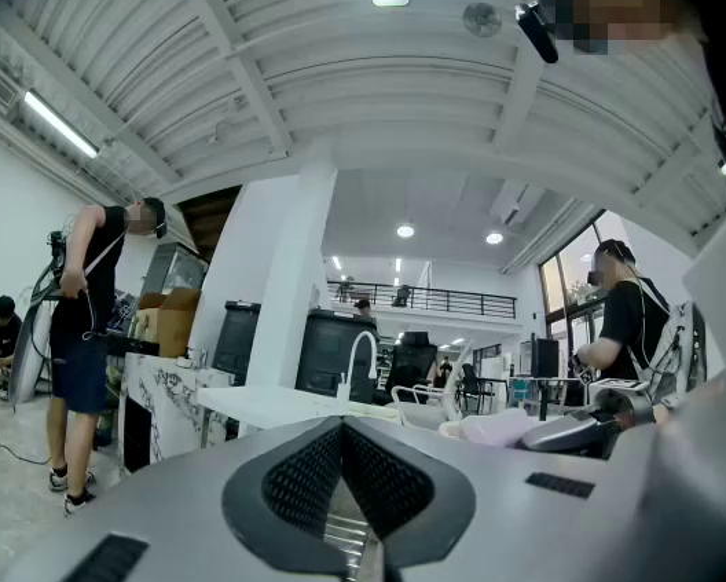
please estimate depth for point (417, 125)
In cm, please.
Looks like 168.2 centimeters.

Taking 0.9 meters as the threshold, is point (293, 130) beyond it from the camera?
yes

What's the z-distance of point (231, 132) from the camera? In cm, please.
About 160.8 centimeters.

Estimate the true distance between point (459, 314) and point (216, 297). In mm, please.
Around 6279 millimeters, point to point.

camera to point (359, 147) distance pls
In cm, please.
I'd say 161.9 centimeters.

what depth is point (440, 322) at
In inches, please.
Around 234.8 inches.

